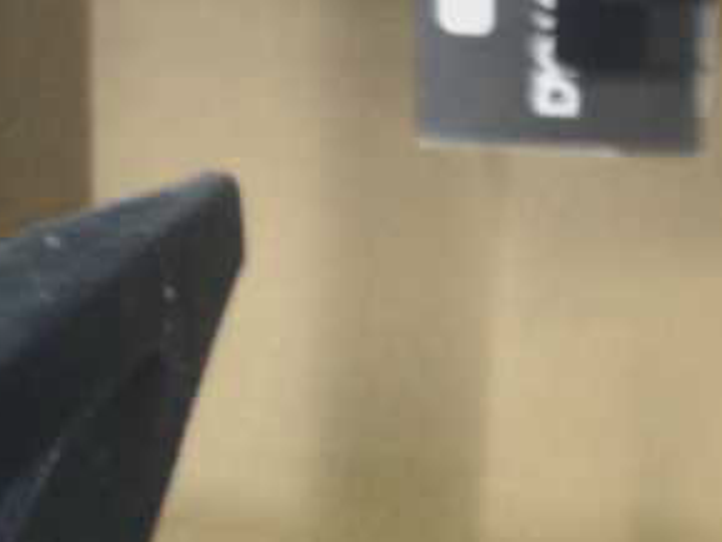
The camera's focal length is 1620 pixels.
**Guess how far the surface at 283,508 is from the lens. Give it in m. No need to be exact.**
0.35 m

**Guess how far the surface at 555,390 is from the lens. Give it in m. No need to be exact.**
0.33 m

**Guess how far the surface at 460,208 is from the lens. Give it in m. No need to be exact.**
0.32 m

